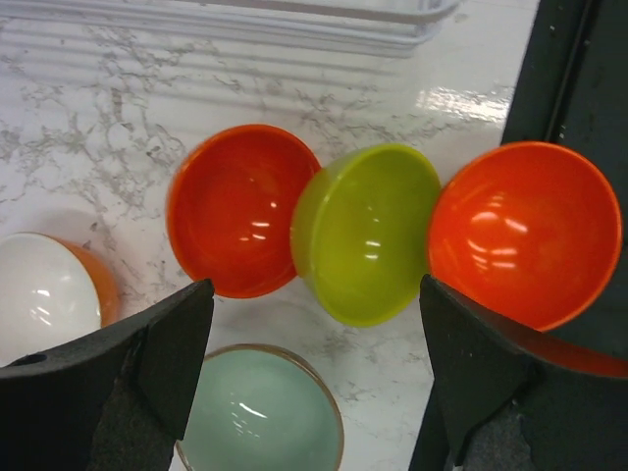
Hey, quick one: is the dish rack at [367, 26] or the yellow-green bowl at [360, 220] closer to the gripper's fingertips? yellow-green bowl
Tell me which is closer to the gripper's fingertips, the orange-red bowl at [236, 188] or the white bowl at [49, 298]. orange-red bowl
